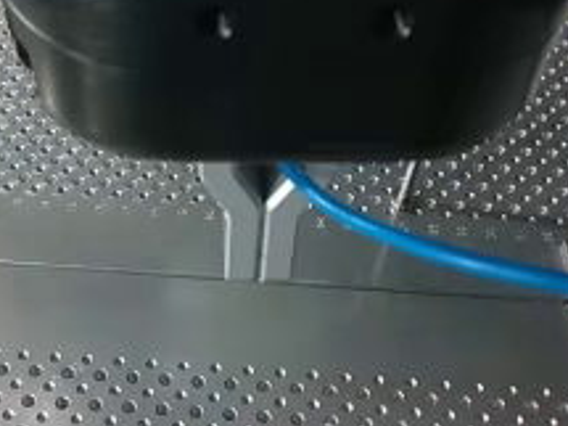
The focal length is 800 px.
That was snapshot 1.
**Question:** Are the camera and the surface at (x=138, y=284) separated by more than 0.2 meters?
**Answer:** Yes

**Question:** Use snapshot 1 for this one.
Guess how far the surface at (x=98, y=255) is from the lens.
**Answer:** The depth of the surface at (x=98, y=255) is 0.539 meters.

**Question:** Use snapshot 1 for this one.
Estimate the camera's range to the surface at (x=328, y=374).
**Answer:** In camera coordinates, the surface at (x=328, y=374) has a depth of 0.498 meters.

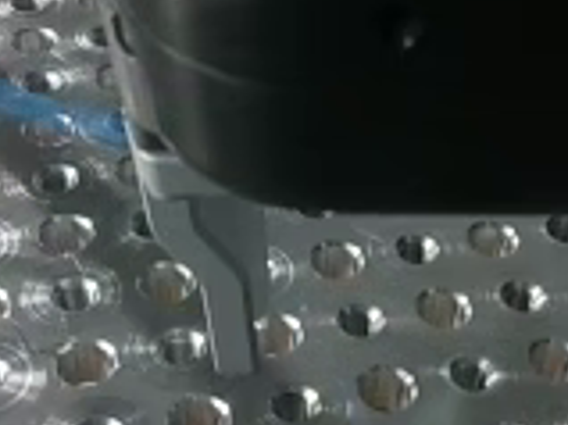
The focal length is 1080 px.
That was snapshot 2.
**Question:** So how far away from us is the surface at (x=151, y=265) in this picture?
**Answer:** The surface at (x=151, y=265) appears at a camera distance of 0.179 meters.

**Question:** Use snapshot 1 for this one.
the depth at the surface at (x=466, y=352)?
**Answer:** From the lens, the surface at (x=466, y=352) is about 0.520 meters away.

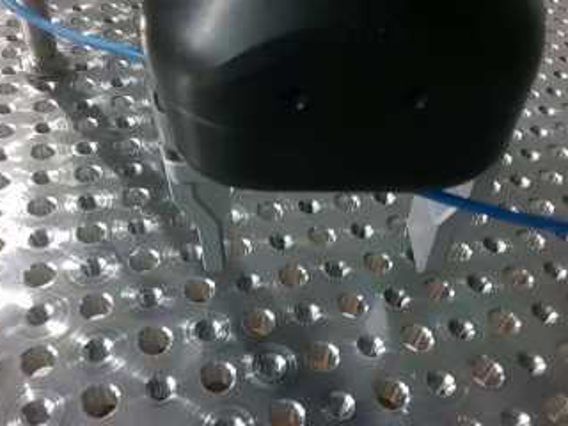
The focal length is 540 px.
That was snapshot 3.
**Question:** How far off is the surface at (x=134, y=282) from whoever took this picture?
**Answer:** Seen from the camera, the surface at (x=134, y=282) lies at a depth of 0.155 meters.

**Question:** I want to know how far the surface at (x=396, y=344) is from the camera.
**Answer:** In camera coordinates, the surface at (x=396, y=344) has a depth of 0.149 meters.

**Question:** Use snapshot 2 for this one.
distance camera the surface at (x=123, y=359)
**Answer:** By my estimate, the surface at (x=123, y=359) is 0.164 meters from the camera.

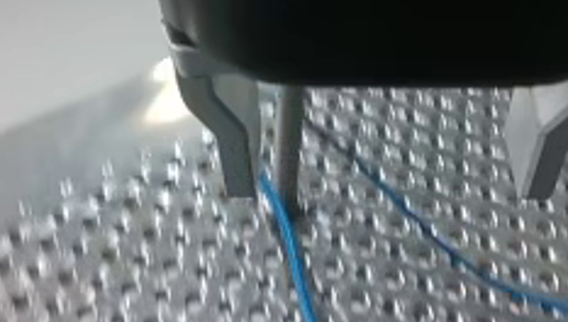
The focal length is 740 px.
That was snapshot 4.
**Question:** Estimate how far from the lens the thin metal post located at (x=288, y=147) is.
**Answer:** The thin metal post located at (x=288, y=147) lies at roughly 0.315 meters from the camera.

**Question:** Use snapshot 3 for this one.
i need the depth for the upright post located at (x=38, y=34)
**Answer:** The upright post located at (x=38, y=34) is at a depth of 0.216 meters.

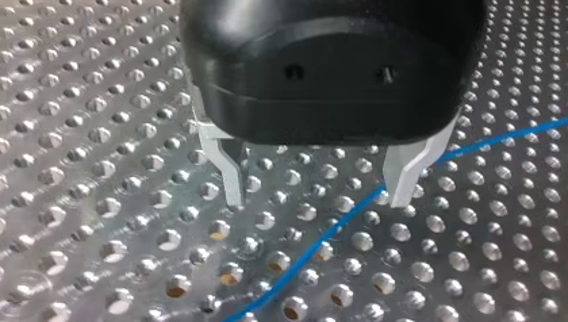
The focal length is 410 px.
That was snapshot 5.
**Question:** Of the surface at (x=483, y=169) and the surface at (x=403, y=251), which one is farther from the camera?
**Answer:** Between the surface at (x=403, y=251) and the surface at (x=483, y=169), the greater distance from the camera belongs to the surface at (x=483, y=169).

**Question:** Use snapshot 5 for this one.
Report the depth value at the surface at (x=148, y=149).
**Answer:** The camera's distance to the surface at (x=148, y=149) comes out to 0.189 meters.

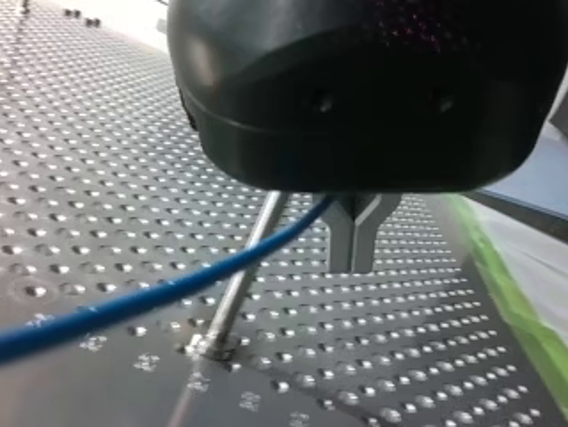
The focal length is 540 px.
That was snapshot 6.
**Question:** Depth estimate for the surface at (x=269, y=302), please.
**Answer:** The scene depth at the surface at (x=269, y=302) is 0.269 meters.

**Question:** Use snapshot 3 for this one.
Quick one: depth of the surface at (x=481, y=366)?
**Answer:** The distance between the lens and the surface at (x=481, y=366) is 0.148 meters.

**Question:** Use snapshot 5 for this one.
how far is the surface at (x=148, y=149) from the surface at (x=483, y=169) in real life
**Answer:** The 3D distance between the surface at (x=483, y=169) and the surface at (x=148, y=149) comes to 0.174 meters.

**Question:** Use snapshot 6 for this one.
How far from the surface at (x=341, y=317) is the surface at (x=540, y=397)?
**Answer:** Measured in 3D, the distance from the surface at (x=540, y=397) to the surface at (x=341, y=317) is 0.123 meters.

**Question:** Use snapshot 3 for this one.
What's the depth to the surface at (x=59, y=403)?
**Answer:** The depth of the surface at (x=59, y=403) is 0.128 meters.

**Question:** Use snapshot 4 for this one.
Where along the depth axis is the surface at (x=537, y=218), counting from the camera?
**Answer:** The camera sees the surface at (x=537, y=218) at a depth of 0.359 meters.

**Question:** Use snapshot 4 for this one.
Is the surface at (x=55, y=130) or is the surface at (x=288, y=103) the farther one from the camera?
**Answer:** Between the surface at (x=55, y=130) and the surface at (x=288, y=103), the greater distance from the camera belongs to the surface at (x=55, y=130).

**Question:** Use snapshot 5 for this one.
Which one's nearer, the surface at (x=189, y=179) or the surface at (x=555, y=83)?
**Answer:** Of the surface at (x=189, y=179) and the surface at (x=555, y=83), the camera is closer to the surface at (x=189, y=179).

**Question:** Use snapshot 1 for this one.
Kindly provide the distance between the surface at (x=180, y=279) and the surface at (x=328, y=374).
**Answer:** The distance separating the surface at (x=180, y=279) and the surface at (x=328, y=374) is roughly 0.116 meters.

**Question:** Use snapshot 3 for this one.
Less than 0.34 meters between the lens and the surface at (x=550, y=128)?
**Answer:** Yes

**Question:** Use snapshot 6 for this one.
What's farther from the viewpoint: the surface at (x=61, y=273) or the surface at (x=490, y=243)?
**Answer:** Between the surface at (x=61, y=273) and the surface at (x=490, y=243), the more distant from the lens is the surface at (x=490, y=243).

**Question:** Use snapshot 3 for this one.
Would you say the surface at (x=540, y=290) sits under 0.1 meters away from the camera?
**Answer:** No

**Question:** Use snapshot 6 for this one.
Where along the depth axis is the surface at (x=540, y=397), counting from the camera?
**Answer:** Along the camera's viewing axis, the surface at (x=540, y=397) is 0.295 meters out.

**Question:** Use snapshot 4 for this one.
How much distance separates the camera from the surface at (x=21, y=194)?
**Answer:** The estimated depth of the surface at (x=21, y=194) from the camera is 0.358 meters.

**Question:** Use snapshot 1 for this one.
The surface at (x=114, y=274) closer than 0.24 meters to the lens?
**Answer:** No

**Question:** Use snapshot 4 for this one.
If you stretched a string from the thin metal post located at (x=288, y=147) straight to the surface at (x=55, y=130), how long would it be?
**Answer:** The thin metal post located at (x=288, y=147) and the surface at (x=55, y=130) sit about 0.135 meters from each other.

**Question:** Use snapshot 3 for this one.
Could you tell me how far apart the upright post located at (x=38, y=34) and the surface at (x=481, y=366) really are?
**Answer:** A string stretched from the upright post located at (x=38, y=34) to the surface at (x=481, y=366) would measure 0.201 meters.

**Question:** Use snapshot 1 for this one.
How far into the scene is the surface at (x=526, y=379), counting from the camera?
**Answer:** From where the picture was taken, the surface at (x=526, y=379) is about 0.512 meters away.

